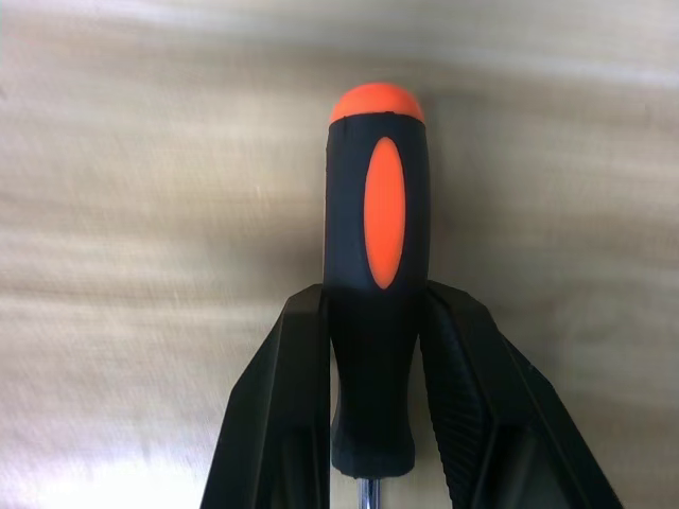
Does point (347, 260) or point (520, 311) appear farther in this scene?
point (520, 311)

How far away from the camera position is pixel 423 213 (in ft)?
0.289

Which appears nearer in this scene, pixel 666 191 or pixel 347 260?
pixel 347 260

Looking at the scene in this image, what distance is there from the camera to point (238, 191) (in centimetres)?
10.9

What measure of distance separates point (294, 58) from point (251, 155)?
0.096 ft

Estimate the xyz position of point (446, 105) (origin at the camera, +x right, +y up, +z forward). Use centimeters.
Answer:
(2.9, 4.1, 11.3)

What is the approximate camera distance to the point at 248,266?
107mm

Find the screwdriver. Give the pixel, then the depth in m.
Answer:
(377, 266), 0.084 m

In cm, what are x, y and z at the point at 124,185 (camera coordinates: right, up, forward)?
(-5.5, 1.8, 10.7)

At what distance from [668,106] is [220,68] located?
0.417 feet

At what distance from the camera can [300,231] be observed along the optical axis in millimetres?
109

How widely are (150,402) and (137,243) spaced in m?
0.040

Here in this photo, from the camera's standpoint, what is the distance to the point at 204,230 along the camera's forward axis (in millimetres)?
107

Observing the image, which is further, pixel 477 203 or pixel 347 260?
pixel 477 203

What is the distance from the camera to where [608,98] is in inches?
4.62

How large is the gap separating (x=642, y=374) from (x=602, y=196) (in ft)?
0.163

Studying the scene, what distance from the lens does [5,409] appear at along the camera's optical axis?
10.0cm

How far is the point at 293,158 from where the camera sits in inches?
4.33
